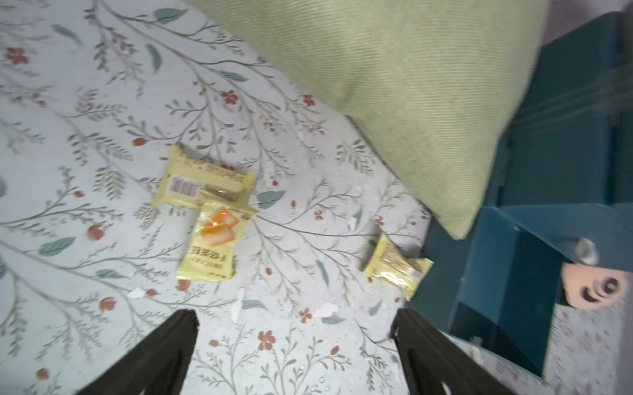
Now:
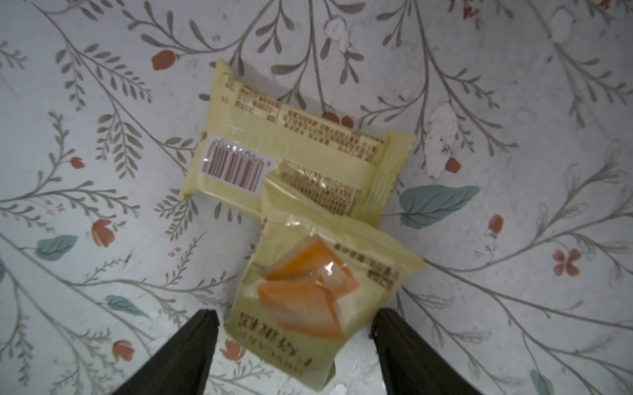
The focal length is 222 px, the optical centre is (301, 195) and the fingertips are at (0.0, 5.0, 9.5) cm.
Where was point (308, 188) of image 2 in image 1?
[217, 194]
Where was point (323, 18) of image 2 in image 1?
[218, 128]
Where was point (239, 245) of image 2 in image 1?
[184, 227]
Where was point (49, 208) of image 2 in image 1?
[53, 222]
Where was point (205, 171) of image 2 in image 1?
[171, 190]
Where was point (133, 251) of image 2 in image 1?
[117, 240]
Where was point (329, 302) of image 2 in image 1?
[229, 229]
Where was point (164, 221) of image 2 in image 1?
[139, 220]
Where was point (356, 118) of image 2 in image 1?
[235, 166]
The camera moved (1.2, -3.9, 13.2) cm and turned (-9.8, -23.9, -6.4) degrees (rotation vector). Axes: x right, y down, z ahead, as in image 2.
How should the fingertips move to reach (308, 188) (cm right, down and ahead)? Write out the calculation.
In image 1: (217, 194)
Lens distortion: small, but non-square pixels can throw off triangulation
Estimated depth ≈ 8.1 cm
Right of the camera = (x - centre x) · depth / focal length = (308 - 301) · 8.1 / 222 = 0.3 cm
Down from the camera = (y - centre y) · depth / focal length = (188 - 195) · 8.1 / 222 = -0.3 cm
From the fingertips = (right, down, depth) - fingertips = (0.3, -0.3, 8.1) - (0.0, 5.0, 9.5) = (0.3, -5.3, -1.4) cm
Would closing now pinch that exact spot? no
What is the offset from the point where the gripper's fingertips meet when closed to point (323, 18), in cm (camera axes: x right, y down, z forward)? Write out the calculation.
In image 1: (218, 128)
Lens distortion: small
Without the rotation = (218, 128) rotated by (9.8, 23.9, 6.4) degrees = (322, 85)
Parallax in y = 85 - 18 = 67 px
Pixels from centre = 85 - 195 = -110 px
Depth = (focal length · move down - pixels from centre · move ahead) / parallax = (222 · (-3.9) - (-110) · 13.2) / 67 = (-865.8 - (-1452)) / 67 = 586.2 / 67 = 8.7 cm
Right of the camera ≈ 0.9 cm
Down from the camera ≈ -6.6 cm
From the fingertips = (right, down, depth) - fingertips = (0.9, -6.6, 8.7) - (0.0, 5.0, 9.5) = (0.9, -11.6, -0.8) cm
Would closing now pinch that exact spot? no
